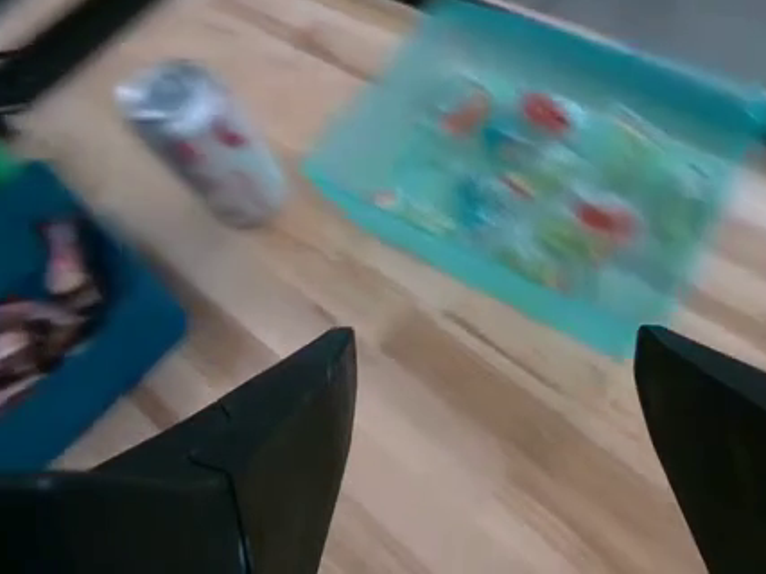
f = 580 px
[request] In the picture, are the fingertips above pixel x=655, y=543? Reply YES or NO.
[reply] YES
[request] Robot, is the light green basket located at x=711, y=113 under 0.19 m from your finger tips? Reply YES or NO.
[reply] NO
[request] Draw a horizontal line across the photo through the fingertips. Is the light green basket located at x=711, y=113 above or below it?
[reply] above
